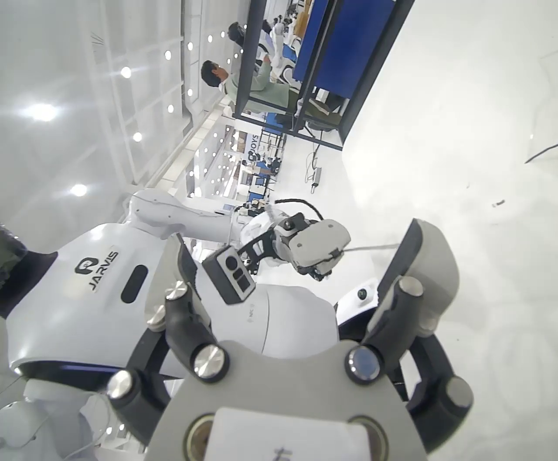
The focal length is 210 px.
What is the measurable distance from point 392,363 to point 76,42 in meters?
4.71

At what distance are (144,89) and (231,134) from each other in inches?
101.54

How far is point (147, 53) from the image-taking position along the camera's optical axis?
12.575 feet

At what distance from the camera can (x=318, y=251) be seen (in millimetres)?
232

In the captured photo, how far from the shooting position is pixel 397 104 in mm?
406

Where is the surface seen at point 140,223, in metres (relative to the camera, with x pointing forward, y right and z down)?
(0.469, -0.342, 0.009)

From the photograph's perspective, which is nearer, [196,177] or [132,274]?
[132,274]

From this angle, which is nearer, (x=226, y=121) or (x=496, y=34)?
(x=496, y=34)

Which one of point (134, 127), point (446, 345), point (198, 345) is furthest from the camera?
point (134, 127)

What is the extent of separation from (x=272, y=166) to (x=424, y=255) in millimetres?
5892

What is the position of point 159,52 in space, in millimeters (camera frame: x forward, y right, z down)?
(4115, -2705, -3509)

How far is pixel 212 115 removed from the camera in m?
6.29

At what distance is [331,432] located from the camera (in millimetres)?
42

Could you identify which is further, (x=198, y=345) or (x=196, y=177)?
(x=196, y=177)

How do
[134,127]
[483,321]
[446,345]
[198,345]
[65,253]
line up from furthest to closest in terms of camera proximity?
1. [134,127]
2. [65,253]
3. [446,345]
4. [483,321]
5. [198,345]

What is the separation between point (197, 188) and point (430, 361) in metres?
6.54

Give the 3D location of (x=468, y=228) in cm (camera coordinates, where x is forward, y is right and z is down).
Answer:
(22.3, 19.7, 0.9)

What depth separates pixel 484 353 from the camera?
17.8cm

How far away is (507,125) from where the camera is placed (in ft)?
0.67

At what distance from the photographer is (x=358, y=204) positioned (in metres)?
0.46

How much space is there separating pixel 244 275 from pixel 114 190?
5.18 metres

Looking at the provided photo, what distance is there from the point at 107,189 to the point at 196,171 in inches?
94.57

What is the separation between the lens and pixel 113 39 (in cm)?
308.7
